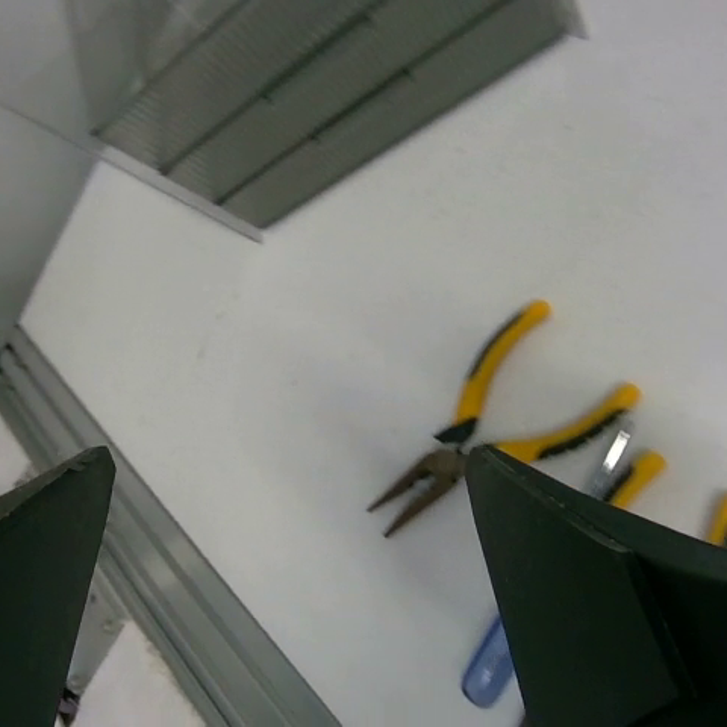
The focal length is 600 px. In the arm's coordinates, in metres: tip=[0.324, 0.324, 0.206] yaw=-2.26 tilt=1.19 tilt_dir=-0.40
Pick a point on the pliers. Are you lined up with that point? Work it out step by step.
Pliers: at (468, 432)
Going straight down, the gripper lands at: (522, 492)
Gap right in the image ≈ -0.024 m
Gap up in the image ≈ 0.034 m
Image right, in the arm's axes = (cos(yaw), sin(yaw)) = (cos(-2.26), sin(-2.26)) = (-0.636, -0.772)
Image up, in the arm's axes = (-sin(yaw), cos(yaw)) = (0.772, -0.636)
Move = gap right · image right + gap up · image up = -0.024 · (-0.636, -0.772) + 0.034 · (0.772, -0.636) = (0.042, -0.003) m
Goal = tip + move = (0.324, 0.324) + (0.042, -0.003) = (0.366, 0.321) m
Length of the move = √(0.042² + (-0.003)²) = 0.042 m
Lined up (within 0.02 m)? 0.042 ≥ 0.02, so no
